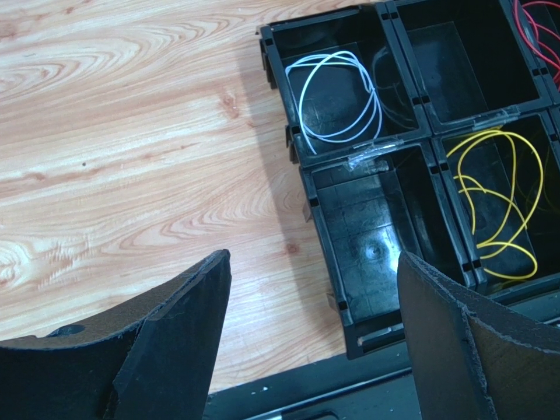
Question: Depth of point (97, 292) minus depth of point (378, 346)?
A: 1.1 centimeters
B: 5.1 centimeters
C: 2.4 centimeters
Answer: B

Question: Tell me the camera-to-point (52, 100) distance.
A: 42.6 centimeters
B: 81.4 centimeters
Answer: A

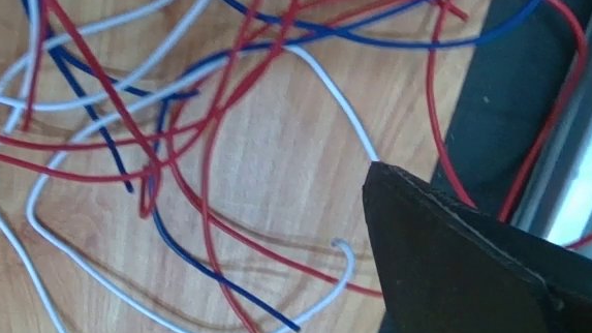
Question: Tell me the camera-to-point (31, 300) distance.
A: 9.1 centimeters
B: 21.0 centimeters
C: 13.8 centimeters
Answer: B

